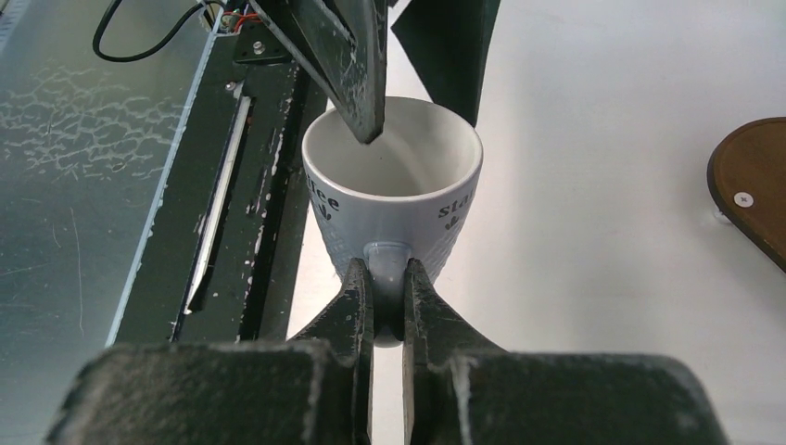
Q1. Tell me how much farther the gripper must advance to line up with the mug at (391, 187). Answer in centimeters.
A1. 5.0cm

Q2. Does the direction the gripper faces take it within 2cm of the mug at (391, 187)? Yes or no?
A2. Yes

